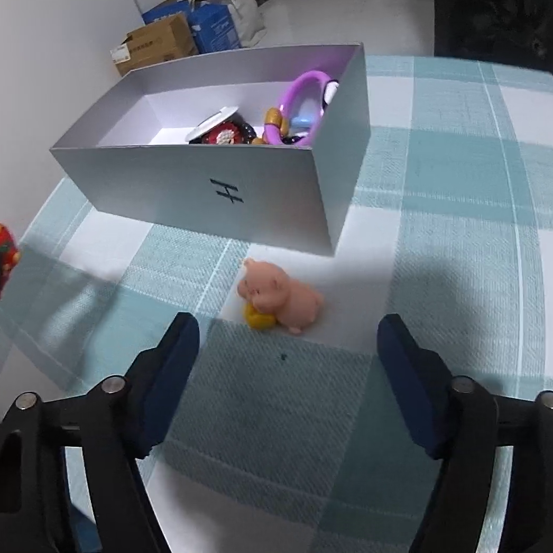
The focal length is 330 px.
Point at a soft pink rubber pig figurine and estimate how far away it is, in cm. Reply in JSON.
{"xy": [268, 289], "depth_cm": 12.3}
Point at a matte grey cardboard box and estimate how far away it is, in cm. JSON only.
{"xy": [127, 155], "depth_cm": 13.7}
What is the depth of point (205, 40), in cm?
109.9
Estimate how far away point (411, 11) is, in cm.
139.3
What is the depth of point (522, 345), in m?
0.10
